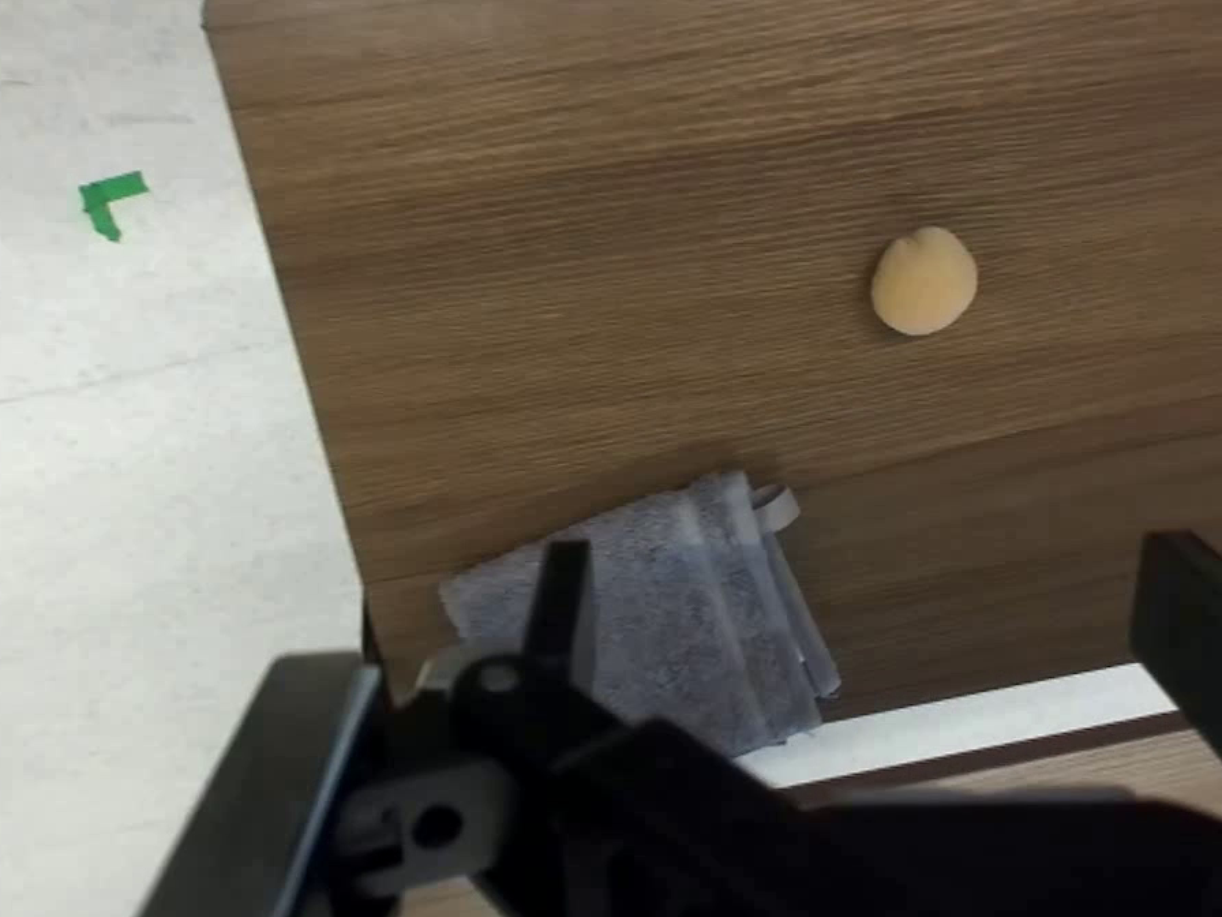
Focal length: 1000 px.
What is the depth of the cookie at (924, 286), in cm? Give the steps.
Physical span ≈ 5.6 cm
Endpoints: (924, 227), (924, 336)
Span in the image = 336 - 227 = 109 px
Depth = focal length × physical span / span in the image = 1000 × 5.6 / 109 = 51.4 cm
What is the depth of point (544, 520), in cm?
56.3
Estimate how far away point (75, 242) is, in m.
1.209
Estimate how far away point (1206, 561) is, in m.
0.145
